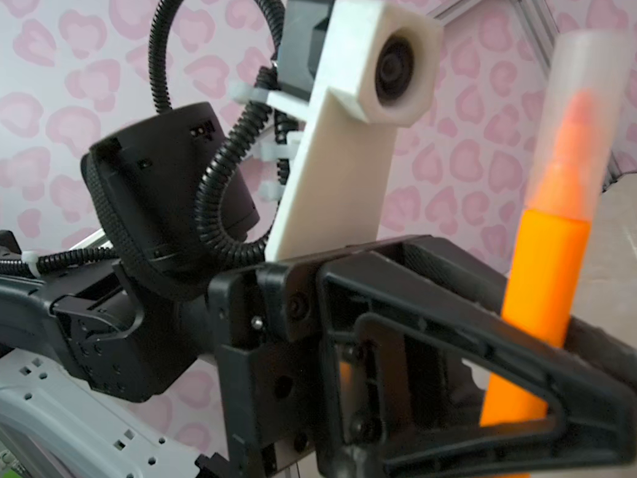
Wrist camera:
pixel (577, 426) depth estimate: 8 cm
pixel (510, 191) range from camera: 74 cm
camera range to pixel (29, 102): 64 cm
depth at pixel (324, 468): 13 cm
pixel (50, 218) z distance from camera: 65 cm
